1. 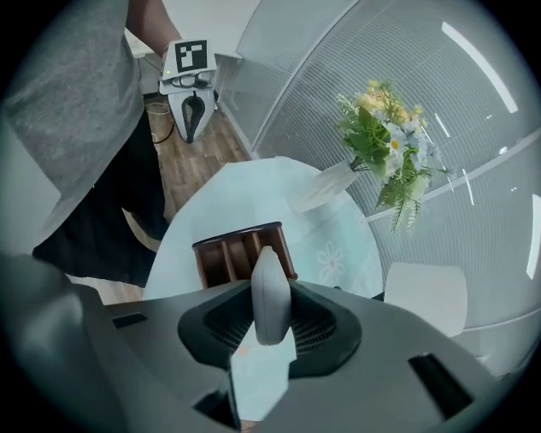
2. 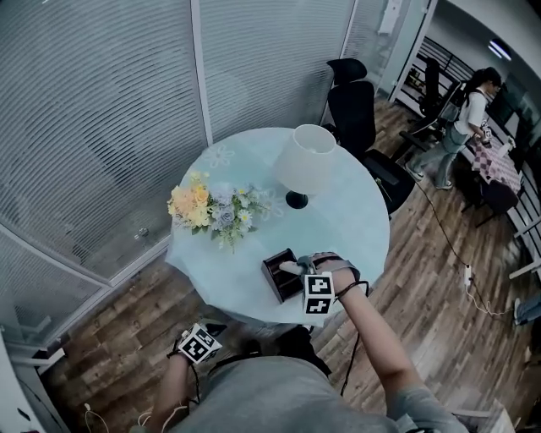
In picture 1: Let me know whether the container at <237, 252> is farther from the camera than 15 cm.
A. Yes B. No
A
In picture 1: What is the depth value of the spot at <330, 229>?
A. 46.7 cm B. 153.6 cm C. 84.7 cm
A
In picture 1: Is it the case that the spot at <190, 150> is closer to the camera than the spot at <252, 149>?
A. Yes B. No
A
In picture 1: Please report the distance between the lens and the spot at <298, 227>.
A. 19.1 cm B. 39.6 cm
B
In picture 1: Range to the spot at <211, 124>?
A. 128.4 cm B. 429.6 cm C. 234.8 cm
A
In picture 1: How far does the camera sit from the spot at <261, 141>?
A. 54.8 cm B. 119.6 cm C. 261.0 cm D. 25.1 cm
B
